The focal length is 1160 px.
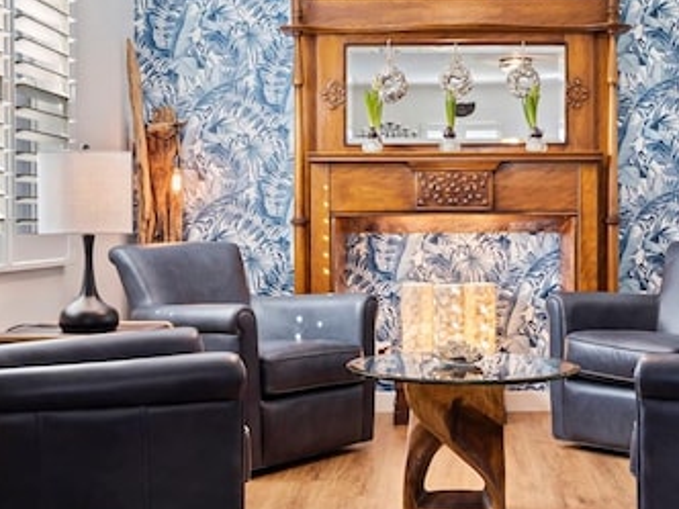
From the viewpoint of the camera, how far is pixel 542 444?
204 inches

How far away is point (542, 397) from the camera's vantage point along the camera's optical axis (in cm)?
608

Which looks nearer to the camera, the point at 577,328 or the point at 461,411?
the point at 461,411

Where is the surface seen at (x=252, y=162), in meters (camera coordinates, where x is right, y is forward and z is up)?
(-0.45, 6.18, 0.49)

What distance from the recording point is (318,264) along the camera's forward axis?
19.3 feet

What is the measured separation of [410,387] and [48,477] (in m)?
1.32

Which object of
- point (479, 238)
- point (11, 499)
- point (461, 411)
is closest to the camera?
point (11, 499)

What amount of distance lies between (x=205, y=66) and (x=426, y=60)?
1.17 m

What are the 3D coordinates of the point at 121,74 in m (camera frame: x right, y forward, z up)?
(-1.09, 5.94, 0.91)

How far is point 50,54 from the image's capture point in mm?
4779

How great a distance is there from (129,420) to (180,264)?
2474 mm

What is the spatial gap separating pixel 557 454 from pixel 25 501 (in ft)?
8.97

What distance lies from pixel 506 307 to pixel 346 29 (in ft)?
5.49

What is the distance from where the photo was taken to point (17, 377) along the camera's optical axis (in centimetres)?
279

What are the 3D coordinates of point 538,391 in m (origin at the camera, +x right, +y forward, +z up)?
(1.06, 6.11, -0.73)

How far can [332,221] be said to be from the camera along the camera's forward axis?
5899 millimetres

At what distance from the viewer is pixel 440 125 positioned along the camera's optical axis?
19.6ft

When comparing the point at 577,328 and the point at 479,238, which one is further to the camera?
the point at 479,238

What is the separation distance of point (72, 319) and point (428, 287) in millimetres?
1216

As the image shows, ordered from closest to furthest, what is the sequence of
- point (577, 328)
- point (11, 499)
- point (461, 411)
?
point (11, 499) → point (461, 411) → point (577, 328)

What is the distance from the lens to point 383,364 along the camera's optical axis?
3.93 metres

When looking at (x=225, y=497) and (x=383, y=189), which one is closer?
(x=225, y=497)

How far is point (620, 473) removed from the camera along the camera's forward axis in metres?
4.58
